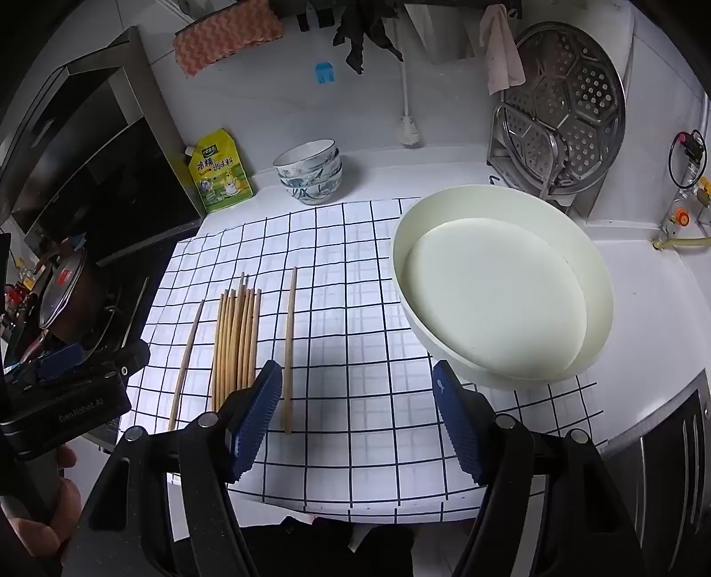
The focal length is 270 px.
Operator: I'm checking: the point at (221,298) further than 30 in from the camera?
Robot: no
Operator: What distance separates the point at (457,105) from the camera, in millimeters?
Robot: Looks like 426 mm.
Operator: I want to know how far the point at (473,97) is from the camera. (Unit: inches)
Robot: Its depth is about 15.9 in.
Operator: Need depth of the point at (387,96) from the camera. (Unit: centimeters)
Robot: 41.9 cm from the camera.
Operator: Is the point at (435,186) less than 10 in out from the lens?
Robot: no
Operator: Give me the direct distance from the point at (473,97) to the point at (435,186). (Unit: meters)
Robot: About 0.227 m apart.
